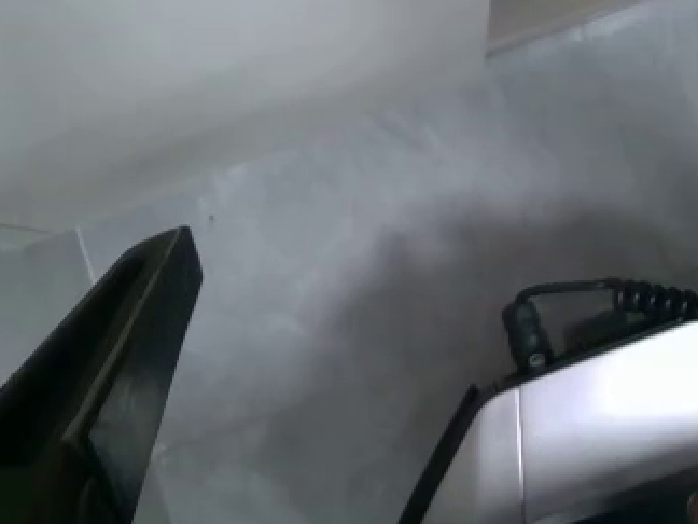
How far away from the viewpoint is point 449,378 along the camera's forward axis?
2.262ft

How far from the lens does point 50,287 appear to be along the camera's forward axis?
67.1 centimetres

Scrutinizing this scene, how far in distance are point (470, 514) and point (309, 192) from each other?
36.5 centimetres

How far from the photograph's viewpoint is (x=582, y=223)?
670 mm

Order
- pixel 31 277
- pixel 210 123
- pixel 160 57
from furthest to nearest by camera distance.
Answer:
pixel 31 277 > pixel 210 123 > pixel 160 57

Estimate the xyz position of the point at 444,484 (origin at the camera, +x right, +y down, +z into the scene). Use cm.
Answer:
(6.4, 14.8, 46.0)

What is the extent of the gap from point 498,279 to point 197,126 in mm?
332

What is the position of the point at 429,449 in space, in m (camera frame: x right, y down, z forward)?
(0.082, 0.188, 0.693)

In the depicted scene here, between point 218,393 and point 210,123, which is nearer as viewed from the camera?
point 210,123

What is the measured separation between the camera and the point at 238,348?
716 mm

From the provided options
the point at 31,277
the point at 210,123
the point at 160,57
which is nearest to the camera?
the point at 160,57

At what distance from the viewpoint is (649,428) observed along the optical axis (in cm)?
44.0

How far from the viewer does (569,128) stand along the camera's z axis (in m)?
0.672

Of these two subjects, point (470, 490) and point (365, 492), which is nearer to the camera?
point (470, 490)

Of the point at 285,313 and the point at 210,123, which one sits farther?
the point at 285,313

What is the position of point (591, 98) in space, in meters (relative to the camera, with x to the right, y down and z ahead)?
(0.236, -0.159, 0.670)

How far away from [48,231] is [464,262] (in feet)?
1.241

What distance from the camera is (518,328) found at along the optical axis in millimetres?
485

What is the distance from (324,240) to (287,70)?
10.91 inches

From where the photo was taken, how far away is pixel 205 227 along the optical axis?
0.720 metres

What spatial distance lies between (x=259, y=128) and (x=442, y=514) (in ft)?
1.014

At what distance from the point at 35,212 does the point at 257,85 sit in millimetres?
226

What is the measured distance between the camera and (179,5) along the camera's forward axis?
1.083ft
